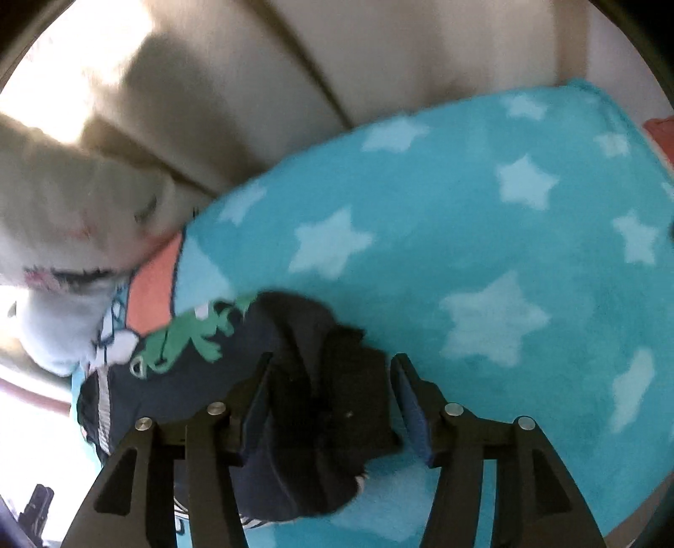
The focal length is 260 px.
### camera to the surface at (x=419, y=294) distance pls
(A) 28 cm
(B) 15 cm
(B) 15 cm

### Tell me how far into the scene the surface at (x=286, y=320) sits, measured from the camera.
(A) 14 cm
(B) 9 cm
(C) 23 cm
(A) 14 cm

### Which is nearer to us in this shot, the surface at (x=285, y=406) or the surface at (x=399, y=302)?
(A) the surface at (x=399, y=302)
(B) the surface at (x=285, y=406)
(B) the surface at (x=285, y=406)

### depth of the surface at (x=521, y=182)
(A) 30 cm
(B) 15 cm
(B) 15 cm

### depth of the surface at (x=356, y=444)
(A) 17 cm
(B) 10 cm
(B) 10 cm

### Estimate the distance between the camera and the surface at (x=517, y=394).
(A) 20 cm
(B) 11 cm
(C) 35 cm
(B) 11 cm

